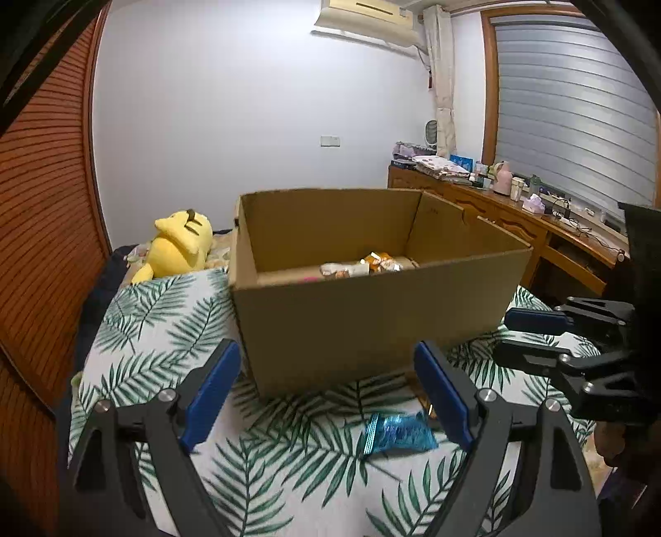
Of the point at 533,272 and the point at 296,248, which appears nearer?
the point at 296,248

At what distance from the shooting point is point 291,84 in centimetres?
152.4

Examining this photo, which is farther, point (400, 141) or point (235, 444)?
point (400, 141)

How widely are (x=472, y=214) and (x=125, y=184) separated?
251.3cm

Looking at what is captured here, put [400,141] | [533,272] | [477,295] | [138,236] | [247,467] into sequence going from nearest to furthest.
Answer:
[247,467] < [477,295] < [533,272] < [138,236] < [400,141]

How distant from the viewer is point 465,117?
160.4cm

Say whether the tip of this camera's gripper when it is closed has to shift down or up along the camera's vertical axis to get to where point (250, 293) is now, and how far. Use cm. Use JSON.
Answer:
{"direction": "up", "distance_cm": 2.4}

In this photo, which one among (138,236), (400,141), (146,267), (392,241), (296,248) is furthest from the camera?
(400,141)

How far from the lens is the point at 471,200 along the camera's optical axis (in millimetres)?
1416

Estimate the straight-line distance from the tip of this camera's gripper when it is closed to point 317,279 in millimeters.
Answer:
36

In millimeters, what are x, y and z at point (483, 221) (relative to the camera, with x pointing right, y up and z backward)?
(208, 71, -289)

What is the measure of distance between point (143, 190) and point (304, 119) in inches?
53.88

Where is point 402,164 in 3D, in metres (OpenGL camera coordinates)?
(0.651, 0.970, -2.015)

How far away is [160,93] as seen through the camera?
116.5cm

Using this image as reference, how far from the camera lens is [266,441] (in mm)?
165

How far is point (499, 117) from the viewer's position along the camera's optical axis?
1364 millimetres

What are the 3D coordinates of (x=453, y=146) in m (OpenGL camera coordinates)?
(1.075, 1.102, -1.782)

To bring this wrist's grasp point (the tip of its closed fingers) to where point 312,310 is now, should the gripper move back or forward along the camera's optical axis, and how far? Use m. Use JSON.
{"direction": "forward", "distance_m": 0.026}

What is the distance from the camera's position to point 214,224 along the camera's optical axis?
6.139 feet

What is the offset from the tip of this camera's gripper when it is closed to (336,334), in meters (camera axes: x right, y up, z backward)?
(0.006, -0.008, -0.046)

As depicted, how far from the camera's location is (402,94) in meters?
1.842

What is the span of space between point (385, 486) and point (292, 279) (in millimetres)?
297

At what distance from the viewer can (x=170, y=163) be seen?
1.487 metres

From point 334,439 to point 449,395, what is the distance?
0.137m

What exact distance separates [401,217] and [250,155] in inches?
66.57

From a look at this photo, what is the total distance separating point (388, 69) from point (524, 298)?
7.565 feet

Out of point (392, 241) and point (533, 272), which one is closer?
point (392, 241)
